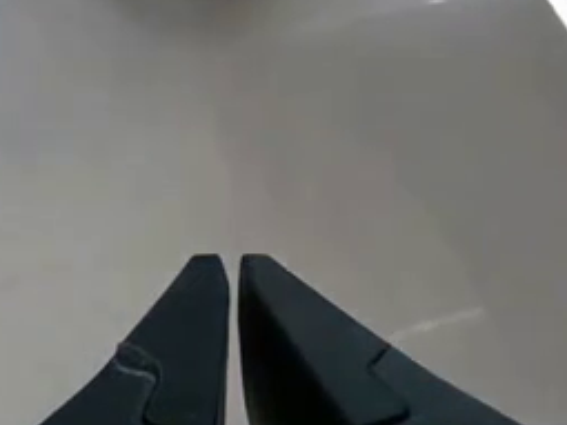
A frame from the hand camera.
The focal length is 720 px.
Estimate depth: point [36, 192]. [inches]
Roughly 11.9 inches
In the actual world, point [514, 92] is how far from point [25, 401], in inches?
Roughly 11.7 inches
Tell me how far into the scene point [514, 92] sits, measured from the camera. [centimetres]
Roughly 41.1 centimetres
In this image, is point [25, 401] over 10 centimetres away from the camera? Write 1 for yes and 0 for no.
1
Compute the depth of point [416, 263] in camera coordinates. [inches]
Roughly 13.7 inches
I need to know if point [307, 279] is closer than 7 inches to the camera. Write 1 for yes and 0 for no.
0
